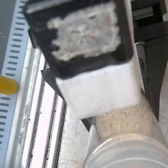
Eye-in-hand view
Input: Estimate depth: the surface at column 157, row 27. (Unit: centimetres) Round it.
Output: 13 centimetres
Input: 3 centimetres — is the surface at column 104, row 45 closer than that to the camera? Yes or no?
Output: no
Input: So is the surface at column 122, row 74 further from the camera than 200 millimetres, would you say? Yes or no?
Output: no
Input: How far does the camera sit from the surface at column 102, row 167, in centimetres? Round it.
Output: 9 centimetres
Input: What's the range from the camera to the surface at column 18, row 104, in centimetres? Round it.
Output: 41 centimetres
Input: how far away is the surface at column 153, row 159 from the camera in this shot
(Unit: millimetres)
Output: 81 millimetres
